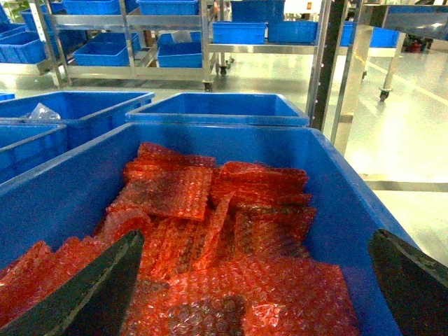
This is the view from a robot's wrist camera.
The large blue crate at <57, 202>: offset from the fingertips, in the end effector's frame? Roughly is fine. 20 cm left, 11 cm down, 17 cm forward
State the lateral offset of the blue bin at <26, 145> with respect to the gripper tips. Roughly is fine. 31 cm left
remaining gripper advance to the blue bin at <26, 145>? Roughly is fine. 30 cm
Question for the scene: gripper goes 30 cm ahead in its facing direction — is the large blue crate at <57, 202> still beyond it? no
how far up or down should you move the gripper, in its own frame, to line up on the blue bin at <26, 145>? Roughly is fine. 10 cm down
